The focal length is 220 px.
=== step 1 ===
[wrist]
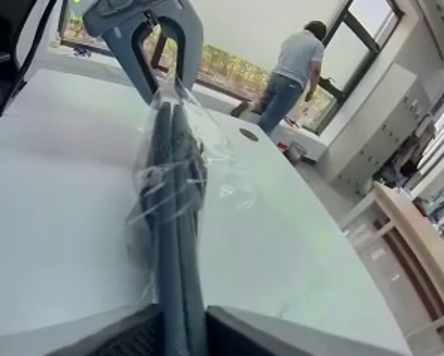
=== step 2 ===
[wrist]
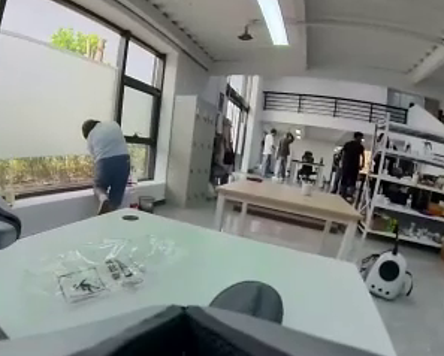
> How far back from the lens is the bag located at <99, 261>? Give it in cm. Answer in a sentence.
The scene depth at the bag located at <99, 261> is 41.3 centimeters.
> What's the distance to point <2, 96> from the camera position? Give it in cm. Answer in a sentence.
Along the camera's viewing axis, point <2, 96> is 145.7 centimeters out.
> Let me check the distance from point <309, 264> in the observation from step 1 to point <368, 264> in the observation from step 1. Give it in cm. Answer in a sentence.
The estimated distance from point <368, 264> in the observation from step 1 to point <309, 264> in the observation from step 1 is 261.4 centimeters.
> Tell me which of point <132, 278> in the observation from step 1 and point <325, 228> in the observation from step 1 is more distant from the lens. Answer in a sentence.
When point <132, 278> in the observation from step 1 and point <325, 228> in the observation from step 1 are compared by camera distance, the farther is point <325, 228> in the observation from step 1.
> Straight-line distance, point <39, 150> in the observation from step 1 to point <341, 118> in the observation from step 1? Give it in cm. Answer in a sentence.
The Euclidean distance from point <39, 150> in the observation from step 1 to point <341, 118> in the observation from step 1 measures 362.8 centimeters.
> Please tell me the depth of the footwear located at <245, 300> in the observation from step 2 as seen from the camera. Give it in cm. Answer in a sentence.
The camera is separated from the footwear located at <245, 300> in the observation from step 2 by 32.7 centimeters.
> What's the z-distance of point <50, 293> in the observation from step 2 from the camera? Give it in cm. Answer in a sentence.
The distance between the lens and point <50, 293> in the observation from step 2 is 27.6 centimeters.
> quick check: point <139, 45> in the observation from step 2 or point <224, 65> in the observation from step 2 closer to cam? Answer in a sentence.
Between point <139, 45> in the observation from step 2 and point <224, 65> in the observation from step 2, the one that comes first in depth is point <139, 45> in the observation from step 2.
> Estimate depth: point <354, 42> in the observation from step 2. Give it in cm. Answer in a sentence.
The depth of point <354, 42> in the observation from step 2 is 296.6 centimeters.
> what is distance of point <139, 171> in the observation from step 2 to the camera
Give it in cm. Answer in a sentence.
The range from the camera to point <139, 171> in the observation from step 2 is 362.2 centimeters.
